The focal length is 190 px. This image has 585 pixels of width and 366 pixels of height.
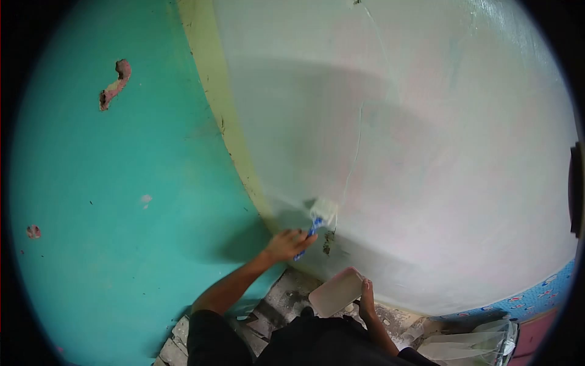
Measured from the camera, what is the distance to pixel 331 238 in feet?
2.244

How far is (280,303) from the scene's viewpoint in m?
1.391

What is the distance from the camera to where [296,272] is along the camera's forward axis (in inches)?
60.28

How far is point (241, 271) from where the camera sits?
1.498 feet

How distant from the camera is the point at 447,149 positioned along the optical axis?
22.2 cm

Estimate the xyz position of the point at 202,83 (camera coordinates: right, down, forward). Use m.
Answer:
(-0.241, -0.272, 0.379)

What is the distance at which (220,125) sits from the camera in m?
0.474

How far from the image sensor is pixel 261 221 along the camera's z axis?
3.043 feet

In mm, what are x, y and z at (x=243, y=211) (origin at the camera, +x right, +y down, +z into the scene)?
(-222, 90, 754)

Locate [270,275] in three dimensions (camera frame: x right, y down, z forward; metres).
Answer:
(-0.210, 0.675, 1.374)

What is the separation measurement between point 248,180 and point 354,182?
400mm

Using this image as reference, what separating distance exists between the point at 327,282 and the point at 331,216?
0.787ft

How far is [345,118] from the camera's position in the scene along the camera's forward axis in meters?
0.293

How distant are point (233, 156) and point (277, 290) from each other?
130.5 cm

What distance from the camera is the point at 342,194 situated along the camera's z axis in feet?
1.484

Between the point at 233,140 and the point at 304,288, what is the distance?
1.386m

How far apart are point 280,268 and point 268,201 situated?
998 mm
